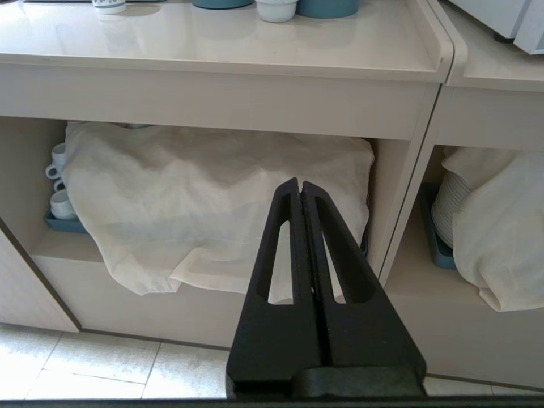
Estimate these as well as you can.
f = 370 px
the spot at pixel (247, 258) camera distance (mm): 812
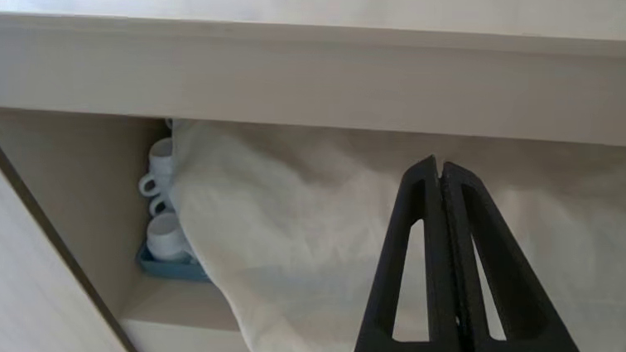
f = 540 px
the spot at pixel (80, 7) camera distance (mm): 496
